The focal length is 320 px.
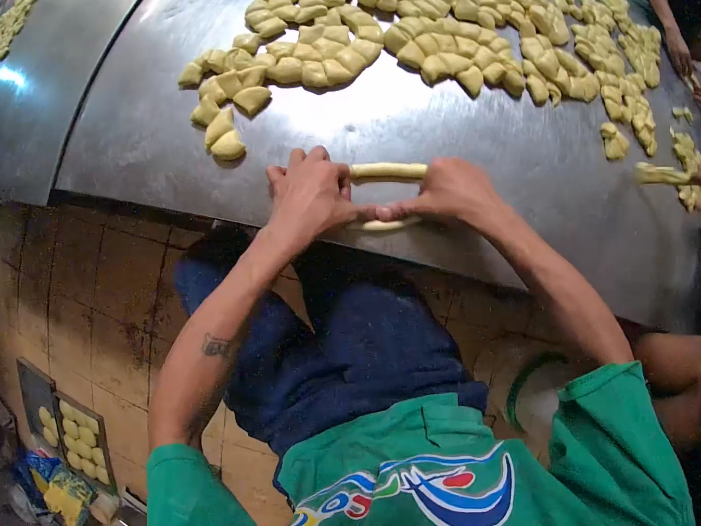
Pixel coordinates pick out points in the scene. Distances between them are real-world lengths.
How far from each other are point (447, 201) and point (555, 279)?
0.462 feet

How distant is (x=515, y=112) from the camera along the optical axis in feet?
1.307

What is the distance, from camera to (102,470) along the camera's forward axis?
1105 millimetres

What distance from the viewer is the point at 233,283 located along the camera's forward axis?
283 millimetres

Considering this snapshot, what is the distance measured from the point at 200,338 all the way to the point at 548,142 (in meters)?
0.525

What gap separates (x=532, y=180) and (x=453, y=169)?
0.506 ft

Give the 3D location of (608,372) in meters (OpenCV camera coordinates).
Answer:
(0.238, 0.098, 0.212)

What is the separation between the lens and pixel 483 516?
0.585 feet

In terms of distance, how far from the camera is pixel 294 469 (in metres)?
0.379

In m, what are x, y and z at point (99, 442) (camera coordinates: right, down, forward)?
(-1.373, 0.918, 1.109)

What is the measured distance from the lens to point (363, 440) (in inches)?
14.62

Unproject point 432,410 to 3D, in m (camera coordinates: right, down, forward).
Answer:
(0.105, 0.189, 0.372)

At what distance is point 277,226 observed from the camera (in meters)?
0.303

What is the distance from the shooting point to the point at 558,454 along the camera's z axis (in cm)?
20.4

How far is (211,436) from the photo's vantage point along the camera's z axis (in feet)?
4.017
